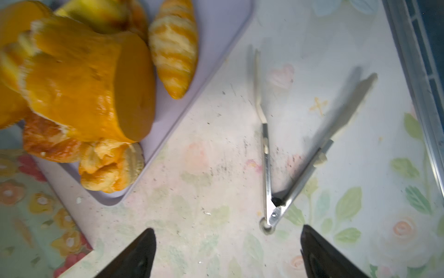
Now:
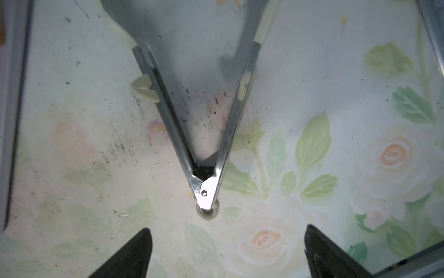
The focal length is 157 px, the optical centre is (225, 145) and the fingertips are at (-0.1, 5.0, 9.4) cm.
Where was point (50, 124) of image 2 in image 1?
[187, 142]
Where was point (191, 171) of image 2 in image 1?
[270, 198]
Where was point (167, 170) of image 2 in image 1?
[248, 192]
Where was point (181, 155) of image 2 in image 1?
[266, 186]
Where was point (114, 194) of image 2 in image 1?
[207, 196]
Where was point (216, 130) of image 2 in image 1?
[288, 176]
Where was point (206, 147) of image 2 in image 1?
[279, 185]
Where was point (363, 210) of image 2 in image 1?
[376, 263]
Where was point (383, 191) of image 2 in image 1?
[392, 253]
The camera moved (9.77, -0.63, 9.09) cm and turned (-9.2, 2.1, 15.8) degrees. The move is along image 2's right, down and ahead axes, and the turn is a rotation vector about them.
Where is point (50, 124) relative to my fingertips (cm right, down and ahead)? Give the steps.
Match in image 1: (187, 142)
Lens distortion: small
With the camera's turn undone = (187, 142) rotated by (9.2, -2.1, -15.8) degrees = (178, 128)
Disparity in x = 178 - 50 = 128 px
Pixels from centre = 178 - 225 = -47 px
Depth = (focal length * move right - pixels from centre * move ahead) / disparity = (157 * 9.77 - (-47) * 9.09) / 128 = (1533.89 - (-427.23)) / 128 = 1961.12 / 128 = 15.3 cm
Right of the camera ≈ -17.2 cm
Down from the camera ≈ -2.0 cm
Offset = (right, down, depth) - fingertips = (-17.2, -2.0, 15.3) - (-0.1, 5.0, 9.4) = (-17.1, -7.0, 5.9) cm
Between the fingers? no
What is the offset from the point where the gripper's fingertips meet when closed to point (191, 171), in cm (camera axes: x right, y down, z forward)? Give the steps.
Match in image 1: (270, 198)
Lens distortion: small
With the camera's turn undone = (270, 198) rotated by (9.2, -2.1, -15.8) degrees = (271, 158)
Disparity in x = 271 - 191 = 80 px
Pixels from centre = 271 - 225 = 46 px
Depth = (focal length * move right - pixels from centre * move ahead) / disparity = (157 * 9.77 - 46 * 9.09) / 80 = (1533.89 - 418.14) / 80 = 1115.75 / 80 = 13.9 cm
Right of the camera = (x - centre x) * depth / focal length = (191 - 225) * 13.9 / 157 = -3.0 cm
Down from the camera = (y - centre y) * depth / focal length = (171 - 145) * 13.9 / 157 = 2.3 cm
Offset = (right, down, depth) - fingertips = (-3.0, 2.3, 13.9) - (-0.1, 5.0, 9.4) = (-2.9, -2.7, 4.5) cm
Between the fingers? no
